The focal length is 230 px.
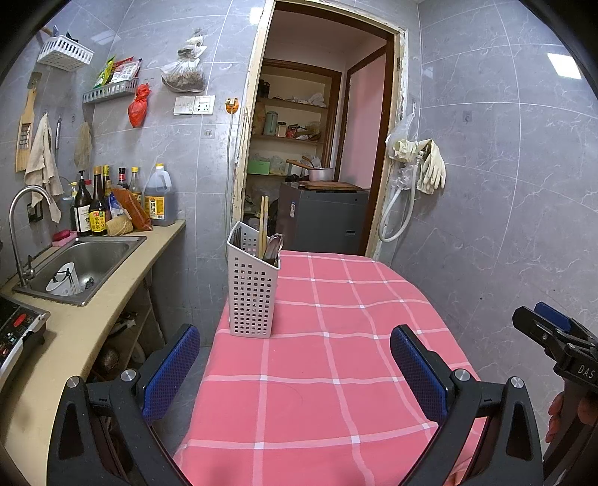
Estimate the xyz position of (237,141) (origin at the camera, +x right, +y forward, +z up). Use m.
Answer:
(-0.241, 0.833, 0.489)

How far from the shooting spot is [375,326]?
16.84 inches

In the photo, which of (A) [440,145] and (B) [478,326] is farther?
(A) [440,145]

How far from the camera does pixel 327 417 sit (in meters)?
0.235

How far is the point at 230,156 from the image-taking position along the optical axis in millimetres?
852

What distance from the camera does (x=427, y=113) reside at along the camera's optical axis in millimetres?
828

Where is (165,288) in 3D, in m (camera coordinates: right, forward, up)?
(-0.648, 1.008, -0.139)

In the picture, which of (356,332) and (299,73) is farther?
(299,73)

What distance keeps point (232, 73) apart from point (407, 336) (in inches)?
41.40

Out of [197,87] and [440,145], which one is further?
[440,145]

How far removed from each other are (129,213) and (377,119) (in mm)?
1590

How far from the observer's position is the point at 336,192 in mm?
1403

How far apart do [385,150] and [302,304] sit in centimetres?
94.7

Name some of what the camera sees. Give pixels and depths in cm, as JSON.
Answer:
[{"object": "tablecloth", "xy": [336, 355], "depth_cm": 34.7}, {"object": "utensil caddy", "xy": [253, 290], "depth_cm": 33.3}]

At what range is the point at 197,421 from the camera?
20.4cm

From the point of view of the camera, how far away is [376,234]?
3.788ft

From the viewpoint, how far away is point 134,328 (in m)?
0.747

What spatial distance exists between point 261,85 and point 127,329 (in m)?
2.214
